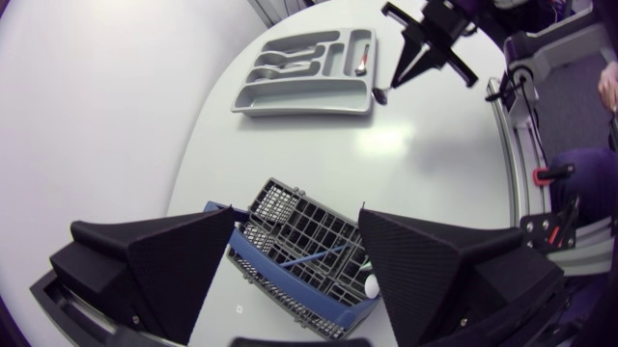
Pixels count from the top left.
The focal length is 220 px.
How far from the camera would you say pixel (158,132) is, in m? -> The depth is 0.62 m.
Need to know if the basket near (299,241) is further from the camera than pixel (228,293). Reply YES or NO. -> NO.
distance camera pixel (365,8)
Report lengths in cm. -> The camera is 60 cm from pixel (365,8).
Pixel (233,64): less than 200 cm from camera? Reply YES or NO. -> YES.
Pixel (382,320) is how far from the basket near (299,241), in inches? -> Roughly 8 in in a straight line.
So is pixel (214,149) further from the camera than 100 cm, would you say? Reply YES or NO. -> NO.
